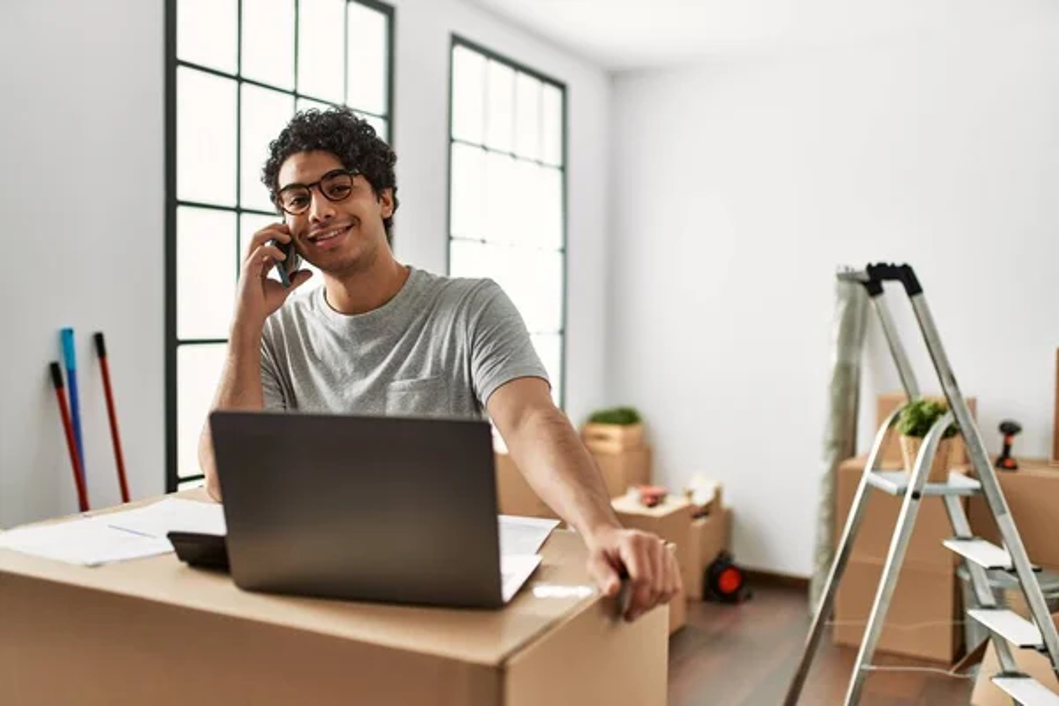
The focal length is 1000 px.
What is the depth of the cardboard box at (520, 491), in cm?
402.3
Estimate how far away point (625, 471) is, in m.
4.891
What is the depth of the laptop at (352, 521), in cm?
85.7
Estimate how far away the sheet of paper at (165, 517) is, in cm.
125.3
